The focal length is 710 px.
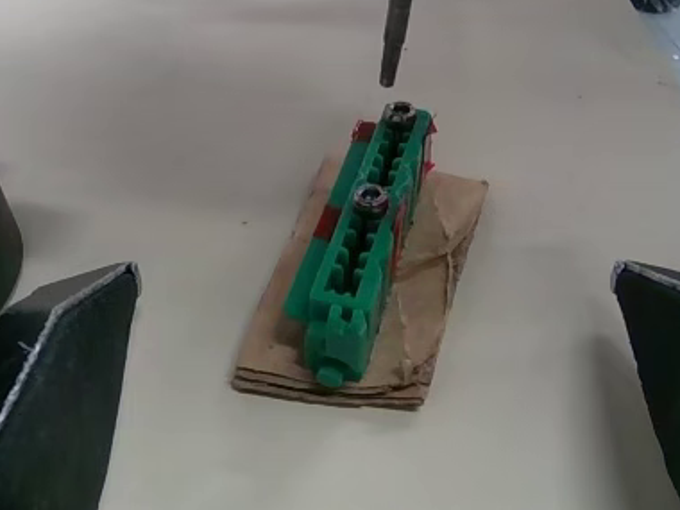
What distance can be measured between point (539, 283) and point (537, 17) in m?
0.09

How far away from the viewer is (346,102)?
0.14m

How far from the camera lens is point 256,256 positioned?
0.380ft

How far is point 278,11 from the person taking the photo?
168 mm

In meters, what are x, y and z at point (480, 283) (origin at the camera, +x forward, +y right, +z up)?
(0.112, 0.022, -0.004)

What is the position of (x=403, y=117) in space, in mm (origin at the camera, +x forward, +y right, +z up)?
(115, 10, 22)

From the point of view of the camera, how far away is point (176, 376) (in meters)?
0.10

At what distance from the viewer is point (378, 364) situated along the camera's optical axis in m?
0.10

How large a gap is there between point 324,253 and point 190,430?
31 mm

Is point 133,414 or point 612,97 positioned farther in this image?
point 612,97

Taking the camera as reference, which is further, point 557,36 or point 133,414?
point 557,36

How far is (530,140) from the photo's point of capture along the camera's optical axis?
0.14m

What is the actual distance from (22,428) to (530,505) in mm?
59

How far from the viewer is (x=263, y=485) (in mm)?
89

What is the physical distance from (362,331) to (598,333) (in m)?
0.04

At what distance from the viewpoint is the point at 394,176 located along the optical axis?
0.354 feet

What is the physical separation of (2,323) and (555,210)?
0.292 ft

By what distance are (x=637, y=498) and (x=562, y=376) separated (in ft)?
0.06

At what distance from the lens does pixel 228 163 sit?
131mm

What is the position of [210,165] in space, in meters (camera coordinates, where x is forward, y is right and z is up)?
(0.130, -0.024, 0.017)

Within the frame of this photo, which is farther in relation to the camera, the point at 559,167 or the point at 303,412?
the point at 559,167
